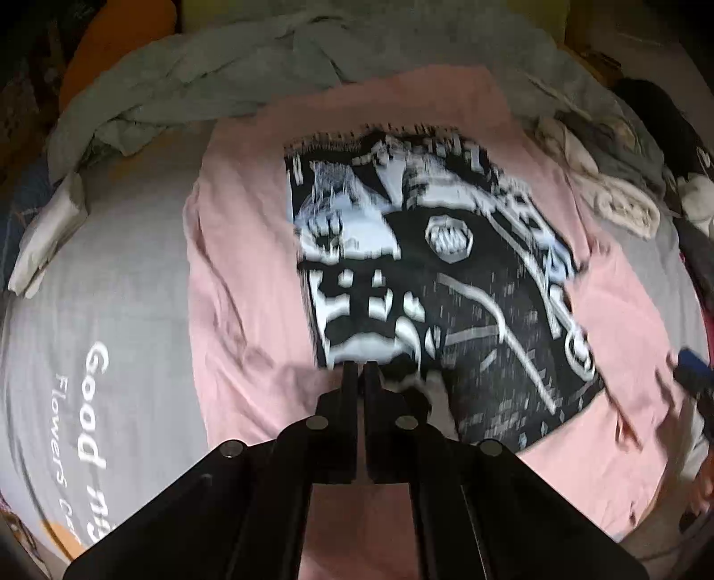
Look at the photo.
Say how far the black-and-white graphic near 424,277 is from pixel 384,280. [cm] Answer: 2.7
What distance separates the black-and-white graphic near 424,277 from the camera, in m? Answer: 0.178
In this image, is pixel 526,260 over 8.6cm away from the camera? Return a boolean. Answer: True
